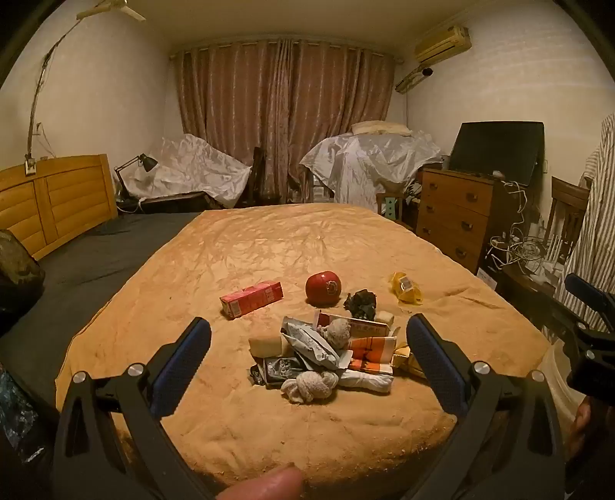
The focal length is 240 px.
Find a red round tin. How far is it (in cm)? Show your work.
Location: (324, 289)
Edge pixels: (305, 289), (341, 289)
Apparent size = 341 - 305 = 36 px
Physical size: about 7.6 cm
Distance = focal length * physical size / apparent size = 240 * 7.6 / 36 = 50.7 cm
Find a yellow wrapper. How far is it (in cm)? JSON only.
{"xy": [406, 289], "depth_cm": 48.3}
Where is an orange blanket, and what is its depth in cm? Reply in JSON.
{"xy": [288, 246], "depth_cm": 83.1}
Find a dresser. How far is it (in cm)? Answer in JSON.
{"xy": [456, 208], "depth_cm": 133.7}
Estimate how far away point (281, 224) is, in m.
1.09
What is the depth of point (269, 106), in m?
2.18
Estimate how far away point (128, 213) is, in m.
1.36
